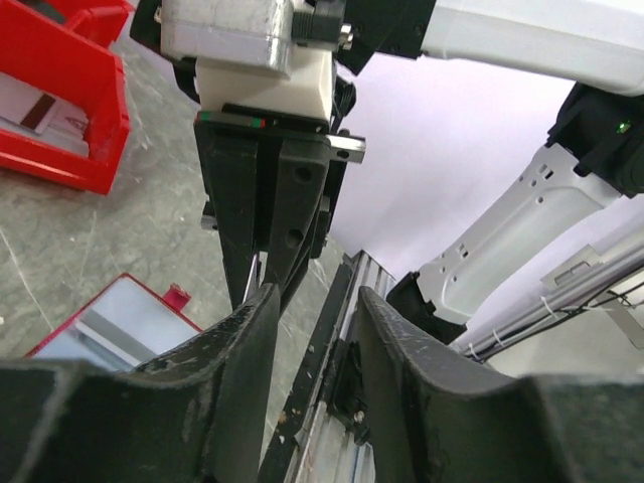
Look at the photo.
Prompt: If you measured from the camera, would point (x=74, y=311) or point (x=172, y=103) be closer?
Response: point (x=74, y=311)

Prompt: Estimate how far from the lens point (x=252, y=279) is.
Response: 0.199 meters

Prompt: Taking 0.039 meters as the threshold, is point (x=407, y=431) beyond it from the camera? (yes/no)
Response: yes

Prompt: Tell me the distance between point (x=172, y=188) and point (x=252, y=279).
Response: 0.337 meters

